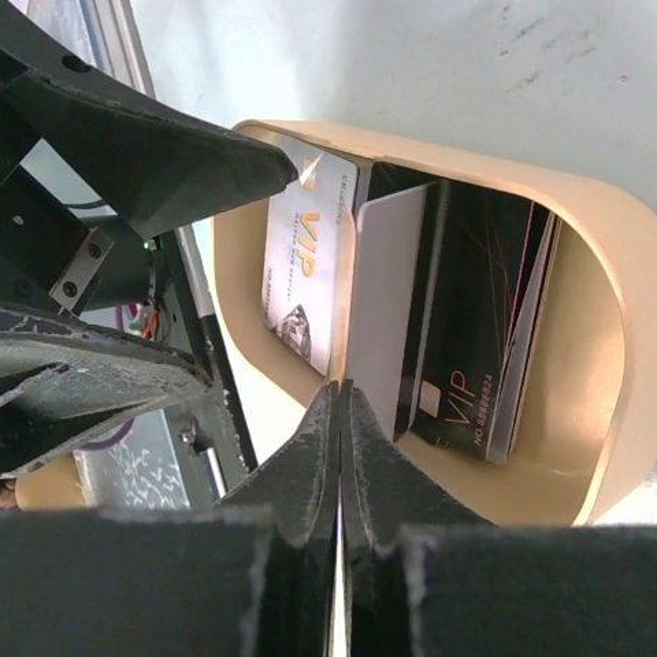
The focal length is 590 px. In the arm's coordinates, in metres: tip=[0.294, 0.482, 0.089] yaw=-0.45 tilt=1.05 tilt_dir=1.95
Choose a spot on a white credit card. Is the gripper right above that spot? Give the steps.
White credit card: pixel (311, 208)
Where the gripper would land: (490, 352)
Error right in the picture ≈ -0.078 m
Error up in the picture ≈ 0.040 m
Picture right, in the arm's axes = (cos(yaw), sin(yaw)) = (cos(-0.45), sin(-0.45)) = (0.900, -0.435)
Picture up, in the arm's axes = (-sin(yaw), cos(yaw)) = (0.435, 0.900)
Move = error right × picture right + error up × picture up = -0.078 × (0.900, -0.435) + 0.040 × (0.435, 0.900) = (-0.053, 0.070) m
Target = tip + move = (0.294, 0.482) + (-0.053, 0.070) = (0.241, 0.552) m
Length of the move = √((-0.053)² + 0.070²) = 0.088 m
Lined up (within 0.02 m)? 0.088 ≥ 0.02, so no
